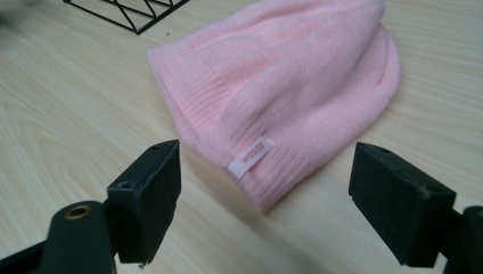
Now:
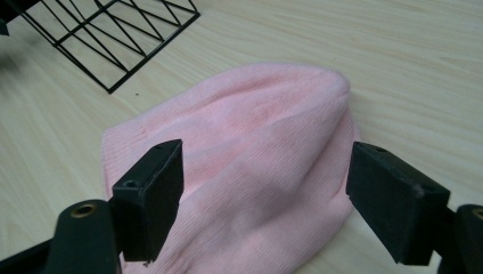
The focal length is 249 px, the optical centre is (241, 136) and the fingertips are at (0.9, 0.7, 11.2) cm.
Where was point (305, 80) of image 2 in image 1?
[342, 3]
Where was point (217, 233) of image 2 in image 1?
[286, 105]
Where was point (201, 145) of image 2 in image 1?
[255, 49]
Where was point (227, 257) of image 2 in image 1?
[295, 128]
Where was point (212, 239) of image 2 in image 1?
[282, 110]
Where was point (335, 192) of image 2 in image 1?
[378, 81]
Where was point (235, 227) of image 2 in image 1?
[299, 105]
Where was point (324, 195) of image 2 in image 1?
[370, 82]
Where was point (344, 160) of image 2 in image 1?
[384, 57]
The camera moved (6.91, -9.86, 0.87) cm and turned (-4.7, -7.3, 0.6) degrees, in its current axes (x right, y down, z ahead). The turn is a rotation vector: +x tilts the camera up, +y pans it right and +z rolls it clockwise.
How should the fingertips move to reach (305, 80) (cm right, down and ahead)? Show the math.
In image 1: (342, 3)
Lens distortion: small
Corrected for the turn = (342, 3) rotated by (4.7, 7.3, -0.6) degrees = (386, -36)
Disparity in y = -36 - 80 = -116 px
Pixels from centre = -36 - 136 = -172 px
Depth = (focal length * move down - pixels from centre * move ahead) / disparity = (249 * (-9.86) - (-172) * 0.87) / (-116) = (-2455.14 - (-149.64)) / (-116) = -2305.5 / (-116) = 19.9 cm
Right of the camera = (x - centre x) * depth / focal length = (305 - 241) * 19.9 / 249 = 5.1 cm
Down from the camera = (y - centre y) * depth / focal length = (80 - 136) * 19.9 / 249 = -4.5 cm
From the fingertips = (right, down, depth) - fingertips = (5.1, -4.5, 19.9) - (0.9, 0.7, 11.2) = (4.2, -5.2, 8.7) cm
Between the fingers? no
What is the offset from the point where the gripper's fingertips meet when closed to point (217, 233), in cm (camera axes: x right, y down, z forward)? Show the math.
In image 1: (286, 105)
Lens distortion: small
Corrected for the turn = (286, 105) rotated by (4.7, 7.3, -0.6) degrees = (320, 82)
Disparity in y = 82 - 233 = -151 px
Pixels from centre = 82 - 136 = -54 px
Depth = (focal length * move down - pixels from centre * move ahead) / disparity = (249 * (-9.86) - (-54) * 0.87) / (-151) = (-2455.14 - (-46.98)) / (-151) = -2408.16 / (-151) = 15.9 cm
Right of the camera = (x - centre x) * depth / focal length = (217 - 241) * 15.9 / 249 = -1.5 cm
Down from the camera = (y - centre y) * depth / focal length = (233 - 136) * 15.9 / 249 = 6.2 cm
From the fingertips = (right, down, depth) - fingertips = (-1.5, 6.2, 15.9) - (0.9, 0.7, 11.2) = (-2.4, 5.5, 4.7) cm
Between the fingers? no
